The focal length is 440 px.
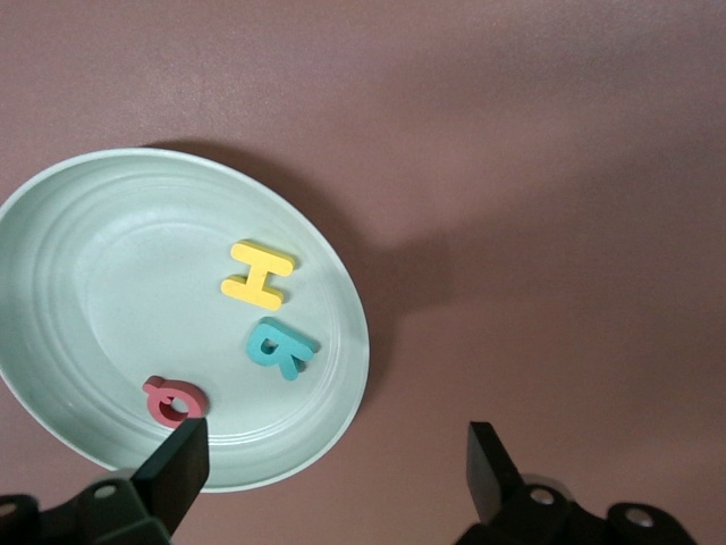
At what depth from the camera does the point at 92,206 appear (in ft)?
0.71

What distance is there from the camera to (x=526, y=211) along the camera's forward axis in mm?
217

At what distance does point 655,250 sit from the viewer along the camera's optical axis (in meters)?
0.22

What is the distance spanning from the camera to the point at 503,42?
189mm

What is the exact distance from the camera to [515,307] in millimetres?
237

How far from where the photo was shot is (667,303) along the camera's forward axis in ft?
0.77

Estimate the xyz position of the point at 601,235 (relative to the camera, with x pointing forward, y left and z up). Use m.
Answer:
(0.221, -0.119, 0.021)

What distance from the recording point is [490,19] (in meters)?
0.19

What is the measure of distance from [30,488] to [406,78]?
1.179 feet

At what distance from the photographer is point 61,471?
0.29 meters

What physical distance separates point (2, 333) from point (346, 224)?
19.0cm

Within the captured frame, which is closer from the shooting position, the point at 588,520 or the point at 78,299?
the point at 588,520

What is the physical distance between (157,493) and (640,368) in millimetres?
251

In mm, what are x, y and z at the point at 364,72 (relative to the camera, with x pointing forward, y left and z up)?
(196, 1, 92)

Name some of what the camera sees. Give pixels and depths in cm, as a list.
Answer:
- pale green plate (81,284): 23.7 cm

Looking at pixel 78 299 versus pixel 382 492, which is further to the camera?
pixel 382 492

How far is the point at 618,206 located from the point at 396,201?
0.359ft

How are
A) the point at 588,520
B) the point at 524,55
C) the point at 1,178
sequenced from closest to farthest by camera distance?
the point at 588,520
the point at 524,55
the point at 1,178
